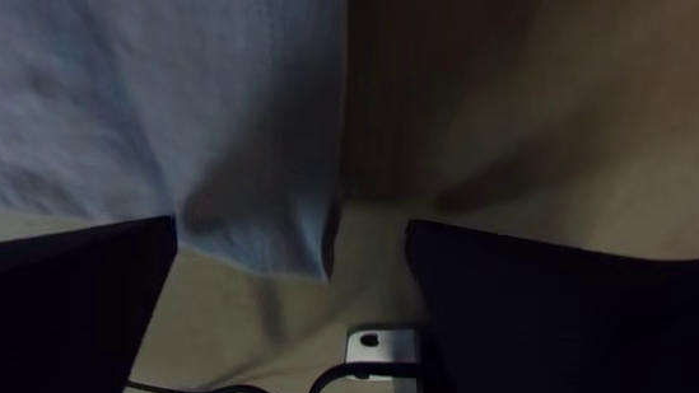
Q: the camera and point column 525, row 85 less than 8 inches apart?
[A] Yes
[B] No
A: [A] Yes
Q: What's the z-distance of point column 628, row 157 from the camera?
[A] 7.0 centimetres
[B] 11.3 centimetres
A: [B] 11.3 centimetres
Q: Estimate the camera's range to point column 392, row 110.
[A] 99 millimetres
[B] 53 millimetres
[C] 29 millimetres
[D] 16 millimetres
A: [A] 99 millimetres
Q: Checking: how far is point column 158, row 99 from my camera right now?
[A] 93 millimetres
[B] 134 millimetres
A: [A] 93 millimetres
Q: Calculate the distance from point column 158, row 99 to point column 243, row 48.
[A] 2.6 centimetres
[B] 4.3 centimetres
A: [A] 2.6 centimetres
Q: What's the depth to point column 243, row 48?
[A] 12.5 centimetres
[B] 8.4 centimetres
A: [B] 8.4 centimetres
